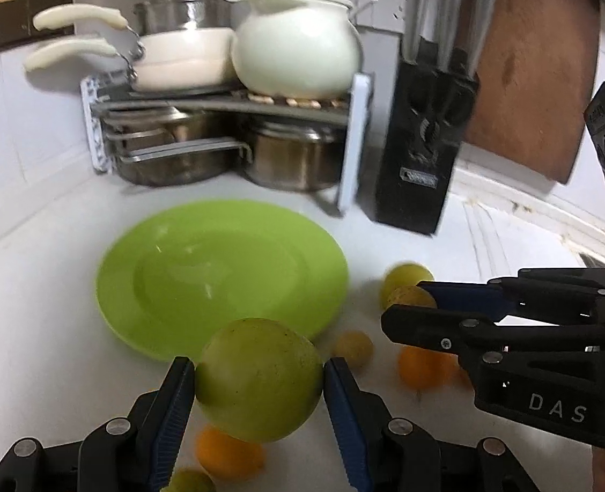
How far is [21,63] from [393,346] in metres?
0.553

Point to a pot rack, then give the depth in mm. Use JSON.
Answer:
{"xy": [227, 103], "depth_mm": 350}

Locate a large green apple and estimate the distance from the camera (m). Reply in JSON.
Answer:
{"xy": [259, 380], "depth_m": 0.098}

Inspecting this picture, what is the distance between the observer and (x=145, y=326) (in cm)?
21.6

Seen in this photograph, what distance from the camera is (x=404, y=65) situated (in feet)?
0.939

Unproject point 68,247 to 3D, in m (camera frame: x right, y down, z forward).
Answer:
(-0.263, -0.005, 0.307)

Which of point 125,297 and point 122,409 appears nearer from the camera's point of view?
point 122,409

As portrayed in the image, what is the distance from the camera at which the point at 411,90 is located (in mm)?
301

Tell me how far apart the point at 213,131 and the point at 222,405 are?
0.397 meters

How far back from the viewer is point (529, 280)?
0.144 meters

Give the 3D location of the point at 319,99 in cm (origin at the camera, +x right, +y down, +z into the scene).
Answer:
(2.4, -16.8, 35.2)

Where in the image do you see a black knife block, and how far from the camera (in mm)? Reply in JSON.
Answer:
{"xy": [423, 152], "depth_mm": 349}

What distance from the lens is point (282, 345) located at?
0.353 feet

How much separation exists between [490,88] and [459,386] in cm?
42.5

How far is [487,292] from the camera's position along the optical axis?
0.479ft

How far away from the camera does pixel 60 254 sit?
0.965ft

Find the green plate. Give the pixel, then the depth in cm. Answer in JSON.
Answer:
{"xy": [155, 286], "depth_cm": 26.3}

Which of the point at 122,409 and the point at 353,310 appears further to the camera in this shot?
the point at 353,310

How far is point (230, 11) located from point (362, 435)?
51.5cm

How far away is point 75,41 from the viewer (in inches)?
11.55

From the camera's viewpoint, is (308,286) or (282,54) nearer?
(308,286)

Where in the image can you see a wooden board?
(530, 60)
